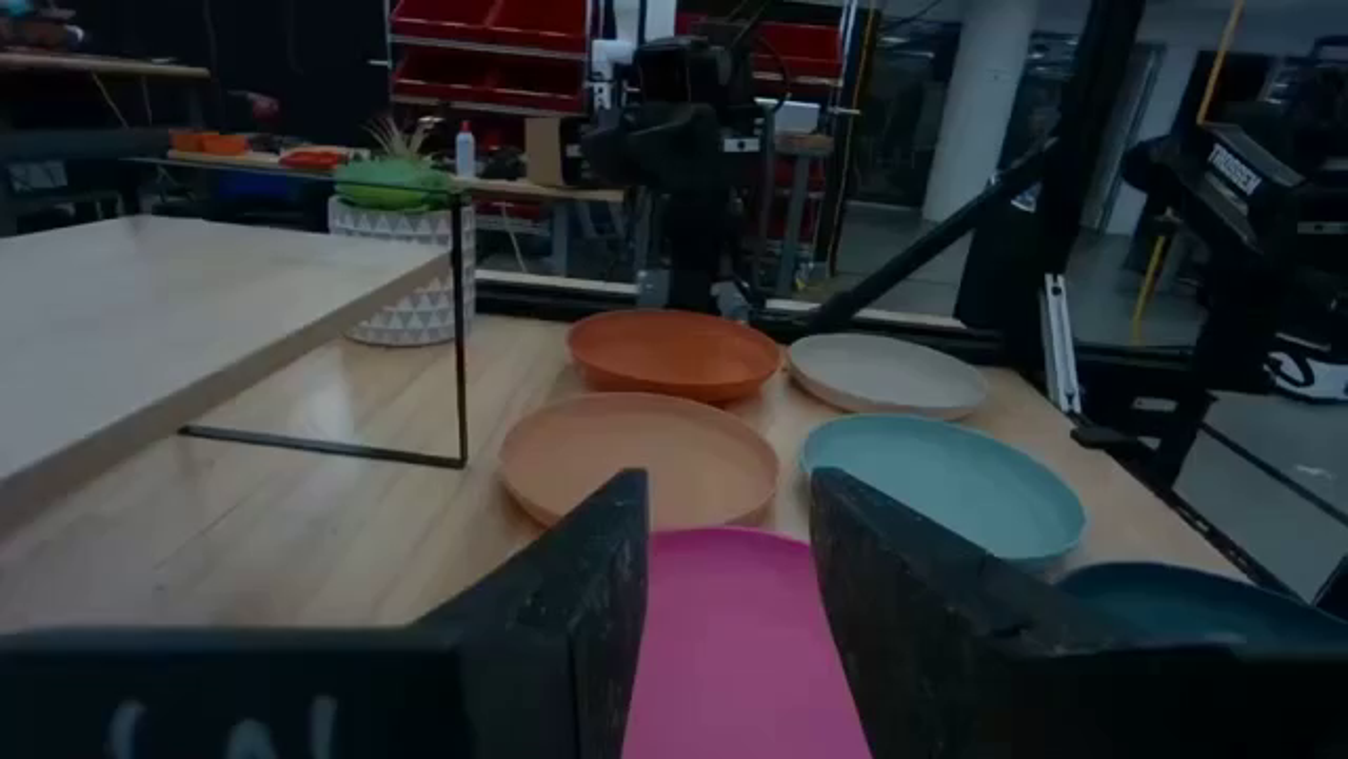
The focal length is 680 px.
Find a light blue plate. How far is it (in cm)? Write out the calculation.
Position in the image: (957, 475)
Edge pixels: (827, 424), (1080, 535)
Apparent size = √((1080 - 827)² + (535 - 424)²) = 276 px
Real size ≈ 18.2 cm
Depth = focal length · real size / apparent size = 680 · 18.2 / 276 = 44.8 cm
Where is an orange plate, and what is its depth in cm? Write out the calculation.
Position in the image: (681, 355)
Edge pixels: (568, 341), (777, 366)
Apparent size = √((777 - 568)² + (366 - 341)²) = 210 px
Real size ≈ 19.4 cm
Depth = focal length · real size / apparent size = 680 · 19.4 / 210 = 62.8 cm
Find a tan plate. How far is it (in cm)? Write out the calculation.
Position in the image: (601, 433)
Edge pixels: (500, 455), (778, 465)
Apparent size = √((778 - 500)² + (465 - 455)²) = 278 px
Real size ≈ 18.5 cm
Depth = focal length · real size / apparent size = 680 · 18.5 / 278 = 45.3 cm
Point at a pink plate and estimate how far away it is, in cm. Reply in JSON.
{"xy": [742, 694], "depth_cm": 28.9}
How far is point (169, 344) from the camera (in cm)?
23.1
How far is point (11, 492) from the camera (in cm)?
15.5
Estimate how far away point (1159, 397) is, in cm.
76.6
